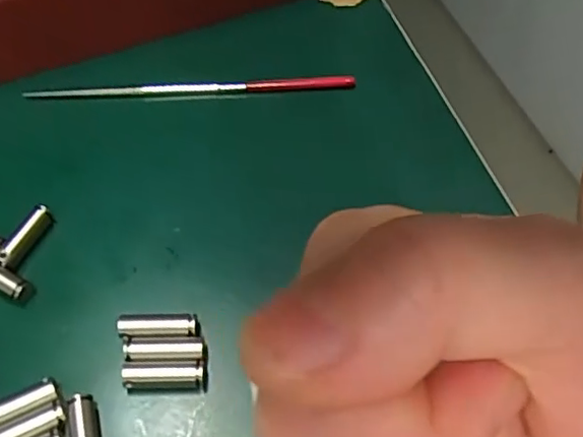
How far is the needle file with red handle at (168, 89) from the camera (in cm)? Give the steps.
Edge pixels: (24, 97), (355, 80)
True size ~ 14.1 cm
Size in the image = sqrt((355 - 24)**2 + (97 - 80)**2) = 331 px
Focal length ~ 610 px
Depth = focal length * true size / size in the image = 610 * 14.1 / 331 = 26.0 cm
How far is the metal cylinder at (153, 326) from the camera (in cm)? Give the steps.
Edge pixels: (116, 326), (199, 325)
True size ~ 2.7 cm
Size in the image = sqrt((199 - 116)**2 + (326 - 325)**2) = 83 px
Depth = focal length * true size / size in the image = 610 * 2.7 / 83 = 19.8 cm
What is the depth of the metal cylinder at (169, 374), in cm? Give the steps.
Edge pixels: (121, 375), (207, 375)
True size ~ 2.6 cm
Size in the image = 207 - 121 = 86 px
Depth = focal length * true size / size in the image = 610 * 2.6 / 86 = 18.4 cm
